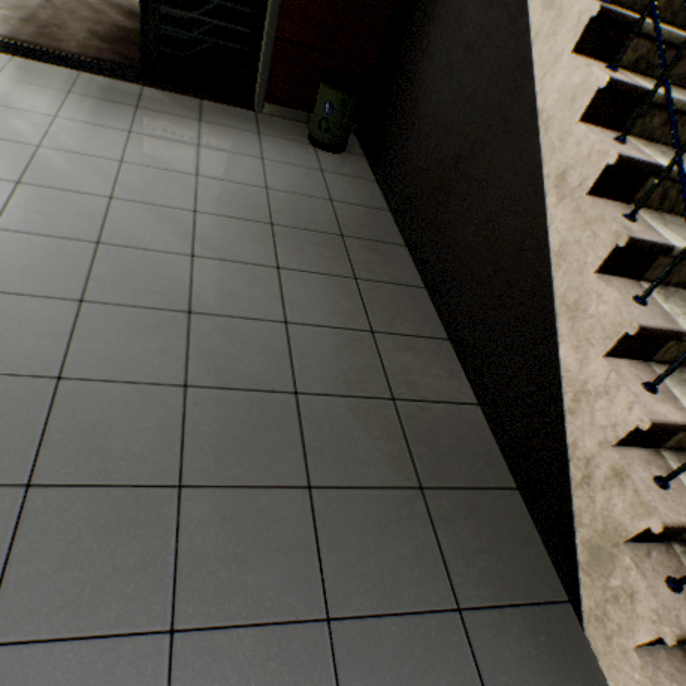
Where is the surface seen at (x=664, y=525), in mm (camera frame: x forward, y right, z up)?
(1559, 1040, -599)

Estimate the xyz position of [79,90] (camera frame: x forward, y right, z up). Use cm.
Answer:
(395, -213, 201)

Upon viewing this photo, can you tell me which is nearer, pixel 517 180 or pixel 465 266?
pixel 517 180

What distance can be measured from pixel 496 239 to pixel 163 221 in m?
1.96

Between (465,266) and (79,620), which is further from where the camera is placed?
(465,266)

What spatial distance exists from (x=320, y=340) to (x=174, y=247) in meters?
1.04

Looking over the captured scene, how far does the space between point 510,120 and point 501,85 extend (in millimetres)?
265

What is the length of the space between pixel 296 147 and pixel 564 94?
260 cm

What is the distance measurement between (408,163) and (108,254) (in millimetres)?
2449

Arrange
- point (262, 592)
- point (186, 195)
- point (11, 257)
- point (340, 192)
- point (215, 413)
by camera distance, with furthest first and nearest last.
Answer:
1. point (340, 192)
2. point (186, 195)
3. point (11, 257)
4. point (215, 413)
5. point (262, 592)

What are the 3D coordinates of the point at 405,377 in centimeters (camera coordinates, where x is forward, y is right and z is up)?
(254, 32, -19)

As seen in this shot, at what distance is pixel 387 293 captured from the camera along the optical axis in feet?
10.1

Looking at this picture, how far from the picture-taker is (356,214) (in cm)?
375

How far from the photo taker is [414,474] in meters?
2.08

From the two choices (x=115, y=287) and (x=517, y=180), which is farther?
(x=517, y=180)

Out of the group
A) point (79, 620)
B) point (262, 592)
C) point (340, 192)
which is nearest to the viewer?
point (79, 620)

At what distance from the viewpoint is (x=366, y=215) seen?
3786 millimetres

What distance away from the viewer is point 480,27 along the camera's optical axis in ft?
10.4

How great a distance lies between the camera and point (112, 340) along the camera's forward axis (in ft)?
7.01

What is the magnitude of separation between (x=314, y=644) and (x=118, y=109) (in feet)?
13.4

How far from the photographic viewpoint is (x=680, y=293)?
6.78ft

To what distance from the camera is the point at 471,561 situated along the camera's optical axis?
1844mm

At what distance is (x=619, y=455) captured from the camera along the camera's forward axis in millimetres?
1753
